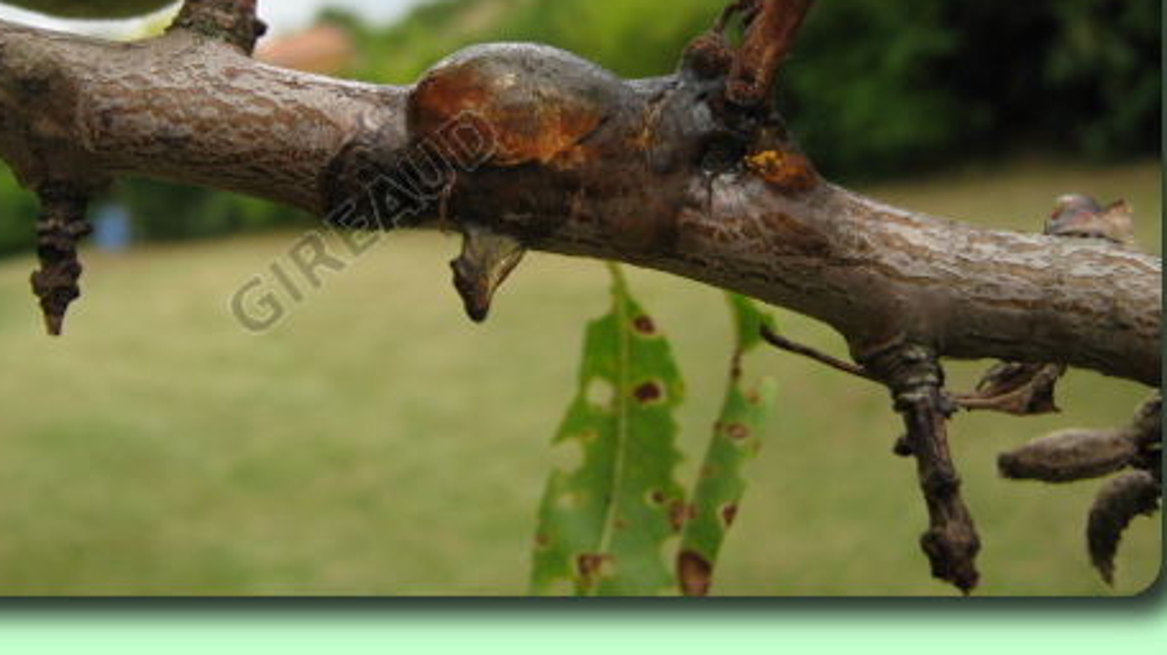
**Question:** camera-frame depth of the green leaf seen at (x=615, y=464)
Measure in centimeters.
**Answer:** Around 26.8 cm.

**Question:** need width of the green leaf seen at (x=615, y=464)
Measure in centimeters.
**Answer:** I'd say 1.6 cm.

